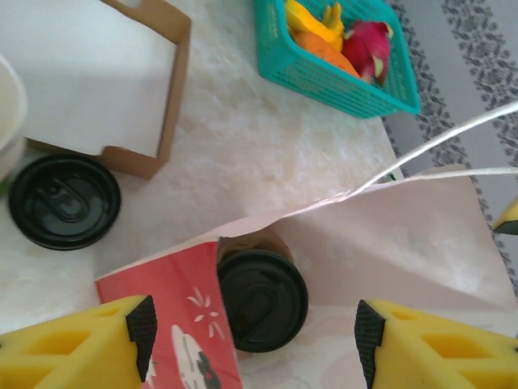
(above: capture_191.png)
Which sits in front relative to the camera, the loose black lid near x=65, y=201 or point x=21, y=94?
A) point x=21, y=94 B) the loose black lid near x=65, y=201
A
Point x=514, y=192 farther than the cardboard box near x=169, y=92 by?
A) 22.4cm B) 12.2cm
A
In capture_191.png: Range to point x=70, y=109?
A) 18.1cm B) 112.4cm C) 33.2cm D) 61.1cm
C
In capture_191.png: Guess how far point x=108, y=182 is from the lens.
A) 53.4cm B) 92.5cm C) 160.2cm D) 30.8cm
D
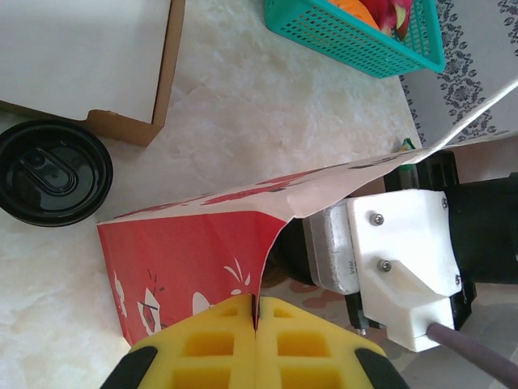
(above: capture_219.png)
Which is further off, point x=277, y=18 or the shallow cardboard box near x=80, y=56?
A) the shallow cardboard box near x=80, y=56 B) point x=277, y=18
B
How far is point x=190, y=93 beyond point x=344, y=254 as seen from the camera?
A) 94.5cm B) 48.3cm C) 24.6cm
C
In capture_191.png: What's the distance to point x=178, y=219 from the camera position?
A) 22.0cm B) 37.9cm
B
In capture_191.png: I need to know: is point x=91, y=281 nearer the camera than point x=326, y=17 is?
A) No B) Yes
B
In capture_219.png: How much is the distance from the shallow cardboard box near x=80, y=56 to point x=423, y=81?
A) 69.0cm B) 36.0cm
A
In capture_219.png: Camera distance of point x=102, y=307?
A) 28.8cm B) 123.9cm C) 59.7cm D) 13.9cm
A
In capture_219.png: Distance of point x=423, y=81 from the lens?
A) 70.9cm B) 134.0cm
A
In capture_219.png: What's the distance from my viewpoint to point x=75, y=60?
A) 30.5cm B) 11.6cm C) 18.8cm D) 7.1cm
A
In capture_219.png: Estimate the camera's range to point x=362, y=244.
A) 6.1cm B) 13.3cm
B
